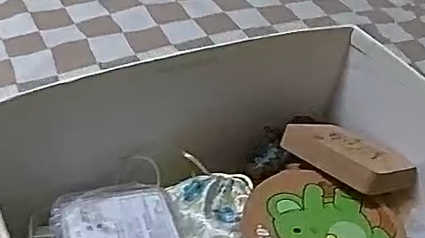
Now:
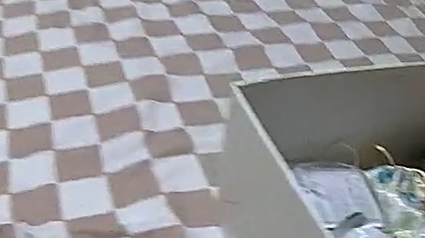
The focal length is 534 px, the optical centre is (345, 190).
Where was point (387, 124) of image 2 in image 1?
[201, 121]
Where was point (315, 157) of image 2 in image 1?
[107, 179]
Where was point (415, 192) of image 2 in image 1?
[232, 206]
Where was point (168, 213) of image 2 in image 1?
out of view
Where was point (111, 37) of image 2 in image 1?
out of view
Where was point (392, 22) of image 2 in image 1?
out of view
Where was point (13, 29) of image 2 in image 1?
out of view
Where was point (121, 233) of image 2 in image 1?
out of view
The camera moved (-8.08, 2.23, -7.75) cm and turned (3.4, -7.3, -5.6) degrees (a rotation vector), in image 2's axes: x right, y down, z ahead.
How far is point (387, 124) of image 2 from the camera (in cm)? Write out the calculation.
Match in image 1: (201, 121)
Lens distortion: too large to triangulate
Depth ≈ 41.0 cm
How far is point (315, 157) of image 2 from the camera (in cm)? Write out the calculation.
Match in image 1: (107, 179)
Lens distortion: too large to triangulate
Depth ≈ 39.1 cm
